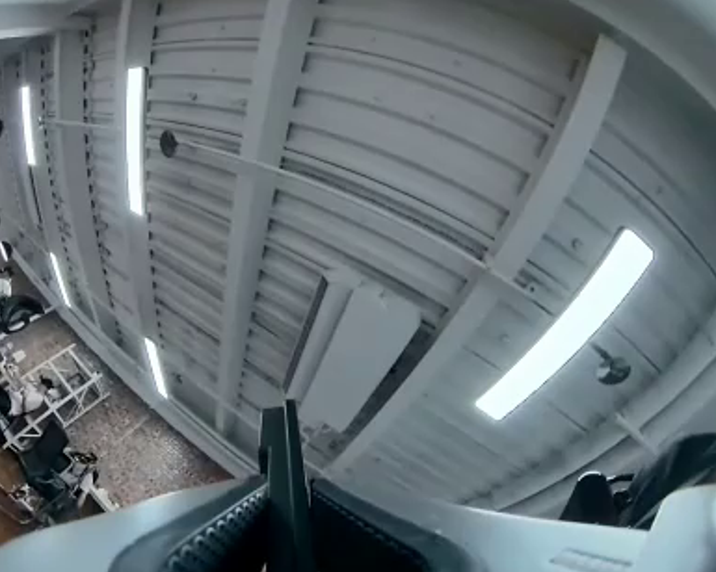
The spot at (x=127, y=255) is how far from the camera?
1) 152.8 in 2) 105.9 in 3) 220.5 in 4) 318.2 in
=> 2
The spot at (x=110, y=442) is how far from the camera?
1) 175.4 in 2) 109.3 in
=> 2
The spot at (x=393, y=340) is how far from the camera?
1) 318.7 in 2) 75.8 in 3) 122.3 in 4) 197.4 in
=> 2
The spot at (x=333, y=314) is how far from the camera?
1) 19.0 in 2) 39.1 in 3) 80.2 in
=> 3
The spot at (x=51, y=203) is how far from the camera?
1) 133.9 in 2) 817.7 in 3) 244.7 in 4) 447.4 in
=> 1
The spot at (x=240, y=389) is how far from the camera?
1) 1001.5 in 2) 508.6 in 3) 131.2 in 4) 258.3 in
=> 3
